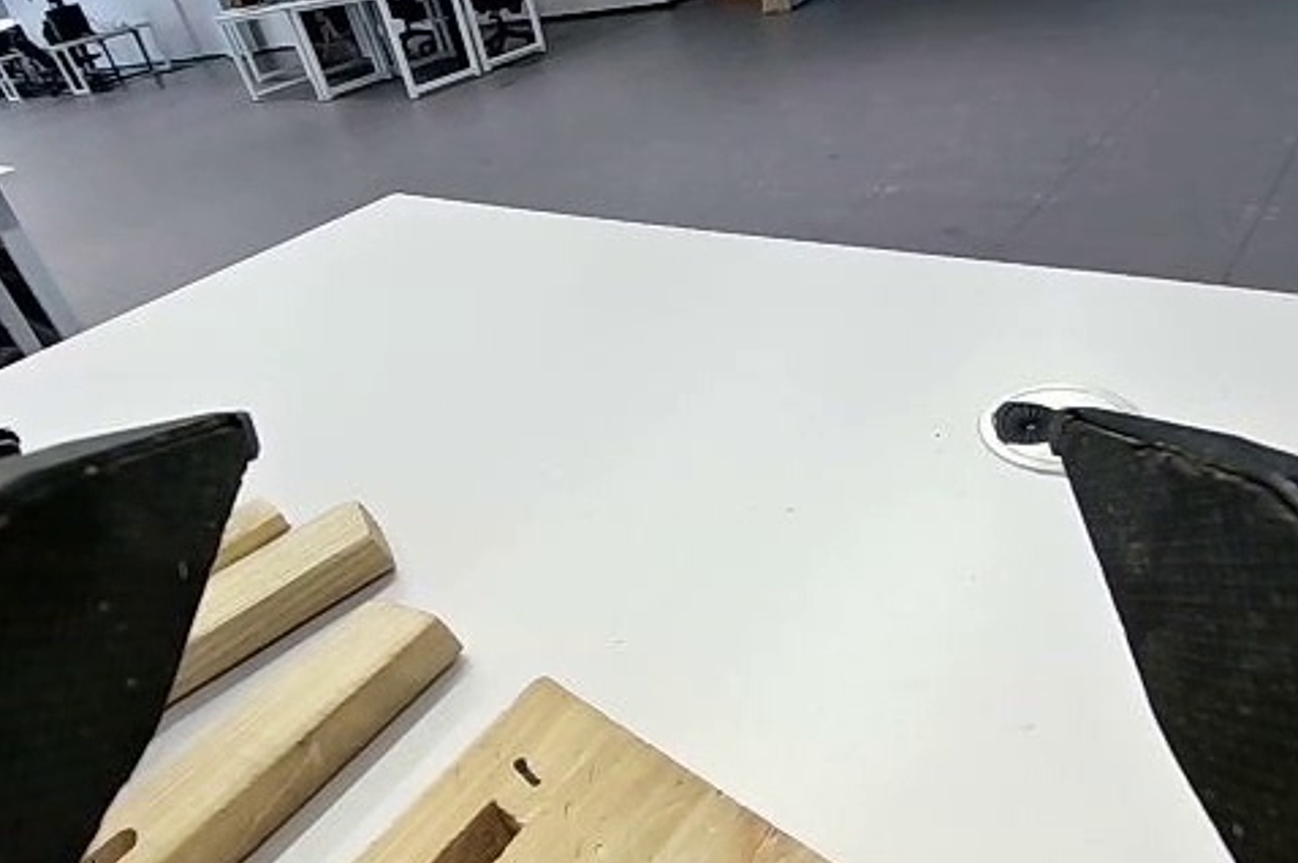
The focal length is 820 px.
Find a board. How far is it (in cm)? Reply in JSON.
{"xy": [180, 831], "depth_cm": 22.4}
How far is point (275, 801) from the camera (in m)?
0.240
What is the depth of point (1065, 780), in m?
0.203
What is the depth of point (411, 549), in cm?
34.3
